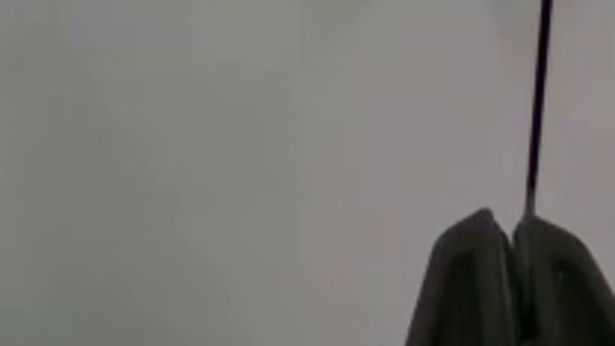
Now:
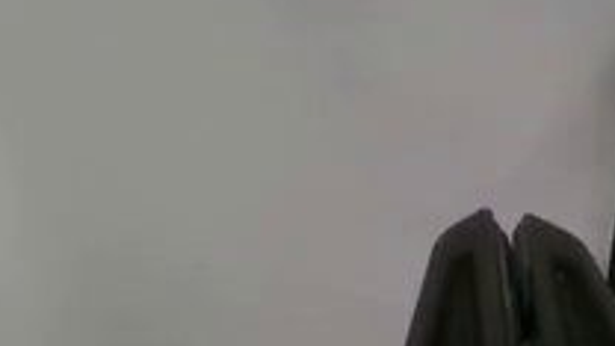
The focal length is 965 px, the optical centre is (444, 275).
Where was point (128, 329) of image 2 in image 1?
out of view
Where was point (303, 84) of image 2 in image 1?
out of view
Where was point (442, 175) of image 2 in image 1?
out of view
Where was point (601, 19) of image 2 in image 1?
out of view
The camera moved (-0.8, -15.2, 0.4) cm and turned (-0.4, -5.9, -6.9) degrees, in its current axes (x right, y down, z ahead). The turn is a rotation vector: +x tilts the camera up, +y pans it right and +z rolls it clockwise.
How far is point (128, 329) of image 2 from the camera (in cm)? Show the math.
Same point in image 1: out of view, so can't triangulate
Estimated depth ≈ 43.4 cm
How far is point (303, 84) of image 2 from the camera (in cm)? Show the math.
Same point in image 1: out of view, so can't triangulate
Estimated depth ≈ 28.9 cm
